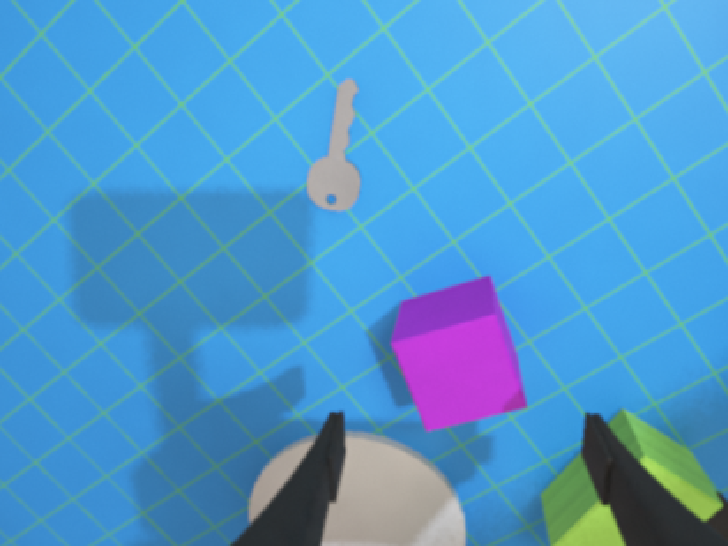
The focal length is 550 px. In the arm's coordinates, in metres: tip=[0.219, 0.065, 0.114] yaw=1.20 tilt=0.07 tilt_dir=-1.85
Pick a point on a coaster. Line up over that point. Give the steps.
Coaster: pixel (379, 525)
Going straight down, the gripper lands at: (463, 366)
Error right in the image ~ -0.035 m
Error up in the image ~ -0.100 m
Image right, in the arm's axes = (cos(yaw), sin(yaw)) = (cos(1.20), sin(1.20)) = (0.362, 0.932)
Image up, in the arm's axes = (-sin(yaw), cos(yaw)) = (-0.932, 0.362)
Move = error right * image right + error up * image up = -0.035 * (0.362, 0.932) + (-0.100) * (-0.932, 0.362) = (0.081, -0.069) m
Target = tip + move = (0.219, 0.065) + (0.081, -0.069) = (0.300, -0.004) m
Length of the move = sqrt(0.081**2 + (-0.069)**2) = 0.106 m
Already lined up (within 0.02 m)? 0.106 >= 0.02, so no
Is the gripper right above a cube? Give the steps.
Cube: pixel (458, 356)
Going straight down, the gripper lands at: (463, 366)
Error right in the image ~ -0.001 m
Error up in the image ~ 0.004 m
Image right, in the arm's axes = (cos(yaw), sin(yaw)) = (cos(1.20), sin(1.20)) = (0.362, 0.932)
Image up, in the arm's axes = (-sin(yaw), cos(yaw)) = (-0.932, 0.362)
Move = error right * image right + error up * image up = -0.001 * (0.362, 0.932) + 0.004 * (-0.932, 0.362) = (-0.004, 0.001) m
Target = tip + move = (0.219, 0.065) + (-0.004, 0.001) = (0.215, 0.066) m
Length of the move = sqrt((-0.004)**2 + 0.001**2) = 0.004 m
Lined up (within 0.02 m)? 0.004 < 0.02, so yes
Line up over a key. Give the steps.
Key: pixel (336, 163)
Going straight down, the gripper lands at: (463, 366)
Error right in the image ~ -0.046 m
Error up in the image ~ 0.060 m
Image right, in the arm's axes = (cos(yaw), sin(yaw)) = (cos(1.20), sin(1.20)) = (0.362, 0.932)
Image up, in the arm's axes = (-sin(yaw), cos(yaw)) = (-0.932, 0.362)
Move = error right * image right + error up * image up = -0.046 * (0.362, 0.932) + 0.060 * (-0.932, 0.362) = (-0.073, -0.021) m
Target = tip + move = (0.219, 0.065) + (-0.073, -0.021) = (0.146, 0.044) m
Length of the move = sqrt((-0.073)**2 + (-0.021)**2) = 0.076 m
Already lined up (within 0.02 m)? 0.076 >= 0.02, so no
